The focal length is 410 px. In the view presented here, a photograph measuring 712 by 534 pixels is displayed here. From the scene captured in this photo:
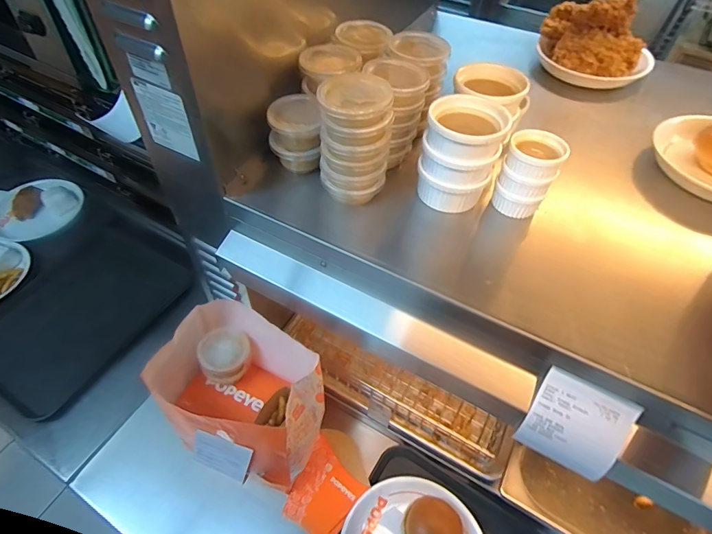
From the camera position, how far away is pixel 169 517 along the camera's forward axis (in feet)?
2.156

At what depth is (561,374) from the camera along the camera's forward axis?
15.48 inches

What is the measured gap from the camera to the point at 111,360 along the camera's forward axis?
0.798 meters

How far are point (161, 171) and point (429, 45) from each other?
14.66 inches

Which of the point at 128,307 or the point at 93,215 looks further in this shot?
the point at 93,215

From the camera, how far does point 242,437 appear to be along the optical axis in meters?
0.500

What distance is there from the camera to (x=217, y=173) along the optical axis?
48.2cm

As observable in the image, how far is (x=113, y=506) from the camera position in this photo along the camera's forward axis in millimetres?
660

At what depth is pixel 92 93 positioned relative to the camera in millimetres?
793

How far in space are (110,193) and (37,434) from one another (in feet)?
1.886

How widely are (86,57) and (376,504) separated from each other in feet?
2.723

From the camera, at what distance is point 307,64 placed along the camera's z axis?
0.484 metres

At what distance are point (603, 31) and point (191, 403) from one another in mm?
843

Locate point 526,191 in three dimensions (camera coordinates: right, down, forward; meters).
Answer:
(0.182, -0.081, 0.450)

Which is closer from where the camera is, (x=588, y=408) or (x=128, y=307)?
(x=588, y=408)

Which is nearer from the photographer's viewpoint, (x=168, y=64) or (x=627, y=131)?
(x=168, y=64)

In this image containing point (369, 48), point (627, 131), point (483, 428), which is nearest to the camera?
point (369, 48)

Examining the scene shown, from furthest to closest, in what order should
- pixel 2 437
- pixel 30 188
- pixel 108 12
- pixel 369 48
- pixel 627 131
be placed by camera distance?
pixel 2 437
pixel 30 188
pixel 627 131
pixel 369 48
pixel 108 12

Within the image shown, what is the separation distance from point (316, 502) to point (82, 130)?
2.758ft

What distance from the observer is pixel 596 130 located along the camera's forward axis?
1.970 feet

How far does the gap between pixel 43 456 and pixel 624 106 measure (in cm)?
109.1

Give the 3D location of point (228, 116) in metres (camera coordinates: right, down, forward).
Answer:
(-0.138, -0.164, 0.445)

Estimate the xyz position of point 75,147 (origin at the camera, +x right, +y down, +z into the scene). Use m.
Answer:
(-0.667, -0.285, 0.955)
